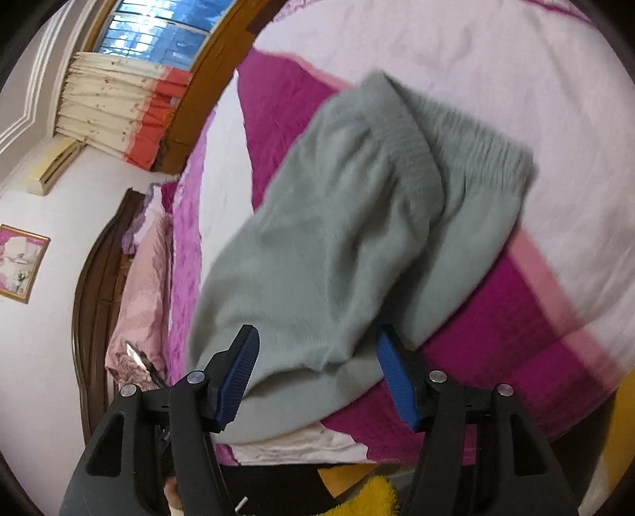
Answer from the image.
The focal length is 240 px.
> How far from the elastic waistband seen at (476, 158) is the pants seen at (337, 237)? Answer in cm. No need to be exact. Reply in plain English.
The segment joining the pants seen at (337, 237) and the elastic waistband seen at (476, 158) has a length of 8 cm.
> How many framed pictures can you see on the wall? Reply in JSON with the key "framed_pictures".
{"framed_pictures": 1}
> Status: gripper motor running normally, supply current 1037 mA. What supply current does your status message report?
The status message reports a supply current of 1037 mA.
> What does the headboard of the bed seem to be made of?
It seems to be made of dark brown wood.
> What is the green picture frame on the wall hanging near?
The frame isn't green; it's brownish-gold, near the headboard.
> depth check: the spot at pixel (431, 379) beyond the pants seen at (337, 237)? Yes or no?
no
